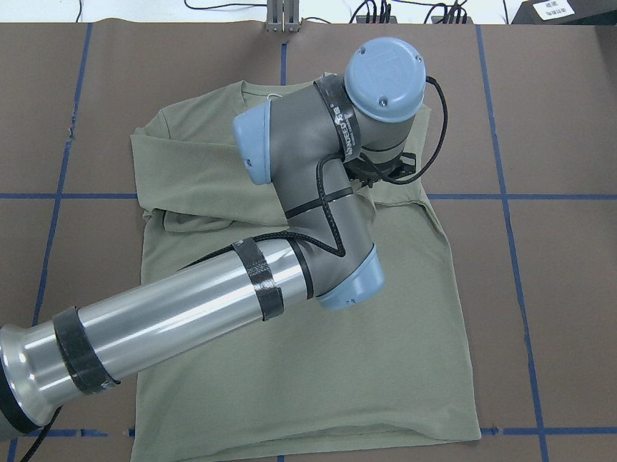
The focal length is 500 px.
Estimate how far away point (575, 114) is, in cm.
97.3
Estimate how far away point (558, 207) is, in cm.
89.6
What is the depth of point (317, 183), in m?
0.486
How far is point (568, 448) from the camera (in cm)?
75.8
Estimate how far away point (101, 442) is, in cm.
75.1
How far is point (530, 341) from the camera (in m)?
0.813
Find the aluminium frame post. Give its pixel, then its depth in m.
(282, 15), 0.990 m
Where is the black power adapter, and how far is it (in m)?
(530, 11), 1.117 m
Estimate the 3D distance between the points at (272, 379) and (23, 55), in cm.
82.3
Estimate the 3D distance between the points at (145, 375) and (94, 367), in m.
0.372
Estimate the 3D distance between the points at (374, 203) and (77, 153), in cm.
55.5
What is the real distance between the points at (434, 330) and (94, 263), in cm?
58.0
